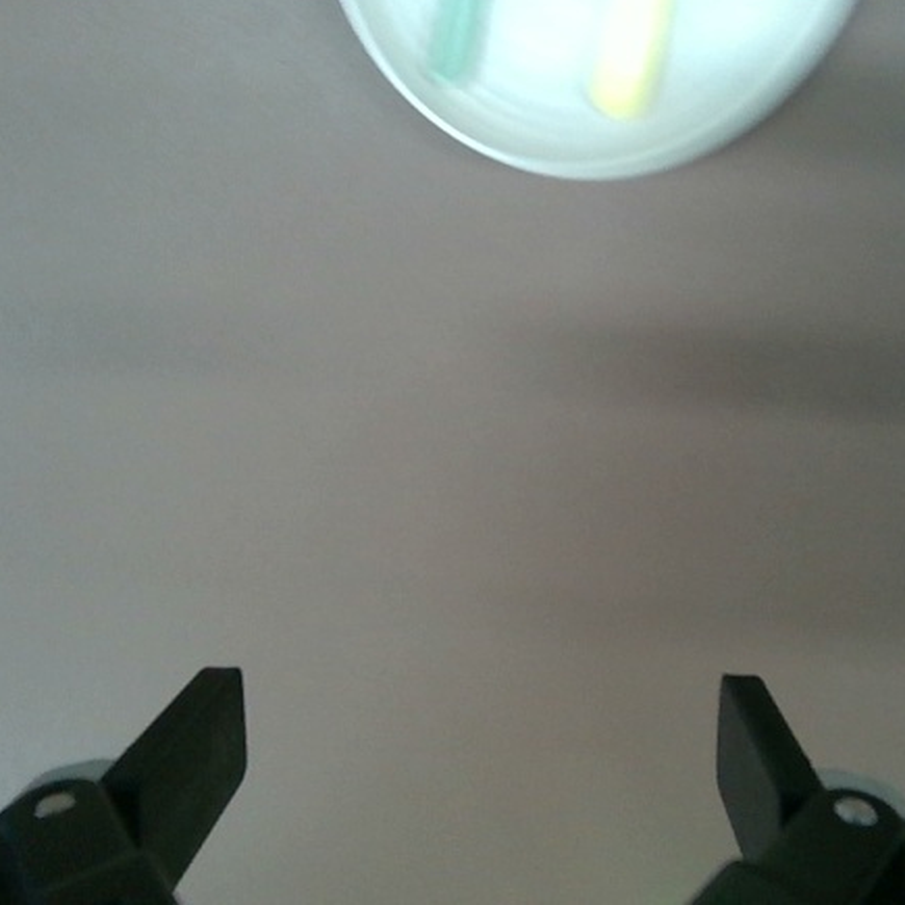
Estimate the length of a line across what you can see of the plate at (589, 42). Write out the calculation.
Physical span ≈ 18.4 cm
Edge pixels: (363, 42), (831, 42)
Span in the image = 831 − 363 = 468 px
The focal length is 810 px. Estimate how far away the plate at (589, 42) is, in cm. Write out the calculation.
Depth = focal length × physical span ÷ span in the image = 810 × 18.4 ÷ 468 = 31.8 cm
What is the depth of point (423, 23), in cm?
32.7
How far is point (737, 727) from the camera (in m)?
0.14
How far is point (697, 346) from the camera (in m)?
0.36
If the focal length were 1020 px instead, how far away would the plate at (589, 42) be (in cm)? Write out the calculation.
Depth = focal length × physical span ÷ span in the image = 1020 × 18.4 ÷ 468 = 40.1 cm
